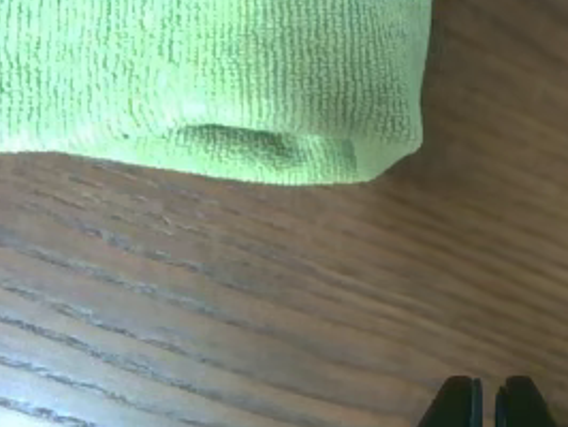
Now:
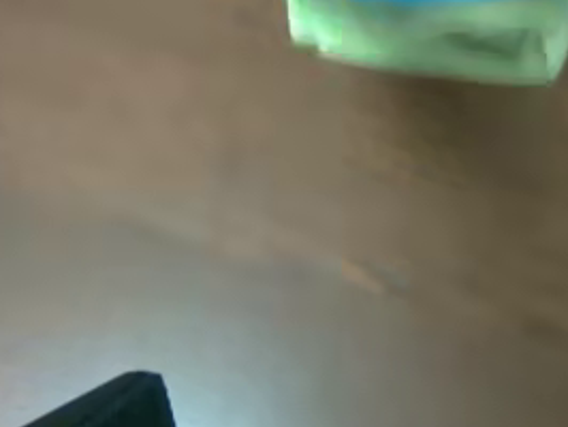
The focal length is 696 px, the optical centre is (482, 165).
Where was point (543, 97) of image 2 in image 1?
[349, 207]
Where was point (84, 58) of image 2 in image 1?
out of view
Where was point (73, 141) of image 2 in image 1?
out of view
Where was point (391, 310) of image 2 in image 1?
out of view
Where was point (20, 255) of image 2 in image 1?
out of view
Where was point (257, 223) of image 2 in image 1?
out of view
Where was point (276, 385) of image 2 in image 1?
out of view
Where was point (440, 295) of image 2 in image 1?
out of view
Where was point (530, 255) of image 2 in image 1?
out of view
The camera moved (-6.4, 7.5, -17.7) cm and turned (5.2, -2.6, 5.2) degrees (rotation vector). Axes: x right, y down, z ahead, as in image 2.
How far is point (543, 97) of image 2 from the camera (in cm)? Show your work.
Same point in image 1: (349, 207)
Lens distortion: small
With the camera's turn undone = (349, 207) rotated by (-5.2, 2.6, -5.2) degrees = (387, 281)
Disparity in y = 281 − 97 = 184 px
Pixels from centre = 281 − 165 = 116 px
Depth = (focal length × move down − pixels from centre × move ahead) / disparity = (696 × 7.5 − 116 × (-17.7)) / 184 = (5220 − (-2053.2)) / 184 = 7273.2 / 184 = 39.5 cm
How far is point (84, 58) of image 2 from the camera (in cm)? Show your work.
Same point in image 1: out of view, so can't triangulate
Depth by eye ≈ 33.4 cm
